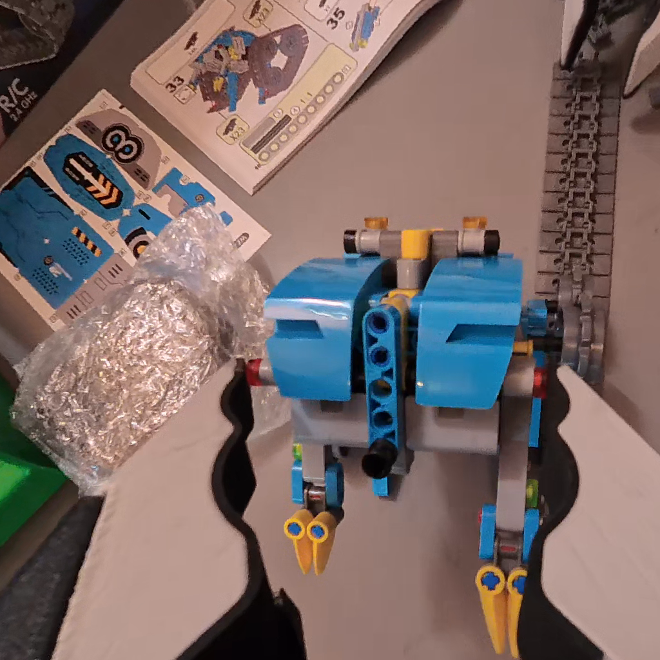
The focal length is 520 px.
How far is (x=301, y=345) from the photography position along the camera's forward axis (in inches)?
5.12

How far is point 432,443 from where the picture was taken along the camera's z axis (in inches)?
5.38

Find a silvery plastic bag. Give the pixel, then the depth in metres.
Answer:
(127, 368), 0.268 metres

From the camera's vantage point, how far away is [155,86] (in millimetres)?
385

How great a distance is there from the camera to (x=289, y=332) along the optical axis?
134 millimetres

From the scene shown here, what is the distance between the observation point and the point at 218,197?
349 millimetres

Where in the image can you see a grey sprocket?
[579,328]

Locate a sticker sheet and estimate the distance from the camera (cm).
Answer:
(80, 207), 37.2 cm

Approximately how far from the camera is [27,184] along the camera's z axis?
389 millimetres

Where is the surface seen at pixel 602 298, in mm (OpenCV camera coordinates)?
(146, -15, 264)

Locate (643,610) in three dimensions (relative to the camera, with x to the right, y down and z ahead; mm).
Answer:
(41, 37, 58)

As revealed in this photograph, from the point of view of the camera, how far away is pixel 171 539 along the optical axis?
7.9 cm

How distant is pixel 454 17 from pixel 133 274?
25.0 centimetres

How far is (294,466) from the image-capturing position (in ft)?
0.55

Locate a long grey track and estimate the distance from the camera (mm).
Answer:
[579, 181], 291 mm
